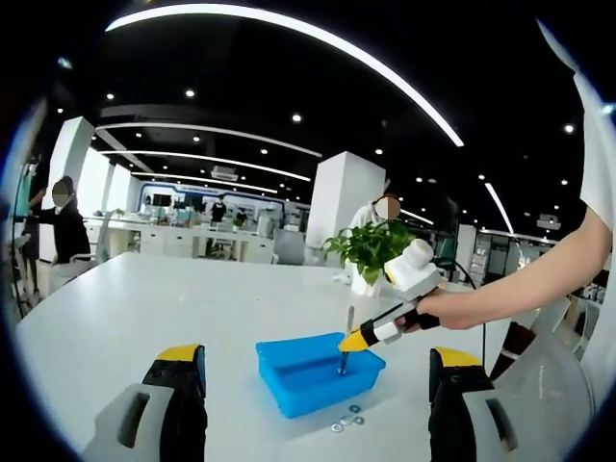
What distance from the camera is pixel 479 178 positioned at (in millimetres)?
2629

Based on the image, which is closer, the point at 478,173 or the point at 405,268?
the point at 405,268

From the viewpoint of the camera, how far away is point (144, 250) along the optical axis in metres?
1.845

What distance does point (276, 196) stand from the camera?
4819 mm

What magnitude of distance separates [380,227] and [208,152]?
459.5cm

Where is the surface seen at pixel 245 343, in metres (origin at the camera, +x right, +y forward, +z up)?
(-0.143, 0.352, -0.182)

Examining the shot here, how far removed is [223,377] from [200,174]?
5.303m

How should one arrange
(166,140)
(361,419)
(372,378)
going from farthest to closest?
(166,140) > (372,378) > (361,419)

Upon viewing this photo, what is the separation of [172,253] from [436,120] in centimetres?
330.2

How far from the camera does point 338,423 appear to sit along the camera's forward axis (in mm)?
190

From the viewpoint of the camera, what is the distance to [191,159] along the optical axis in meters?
3.893

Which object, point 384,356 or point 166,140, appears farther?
point 166,140

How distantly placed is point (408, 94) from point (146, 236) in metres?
3.181

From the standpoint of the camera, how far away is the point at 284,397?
186 mm

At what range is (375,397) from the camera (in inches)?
9.63

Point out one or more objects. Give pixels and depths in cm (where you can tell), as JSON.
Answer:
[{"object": "potted plant", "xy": [371, 245], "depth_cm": 74.5}, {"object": "blue container", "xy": [314, 375], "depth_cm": 28.9}, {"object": "tweezers", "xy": [350, 316]}]

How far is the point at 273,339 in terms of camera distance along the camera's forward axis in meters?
0.392

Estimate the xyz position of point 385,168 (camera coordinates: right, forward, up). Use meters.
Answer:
(1.271, 3.501, 1.560)
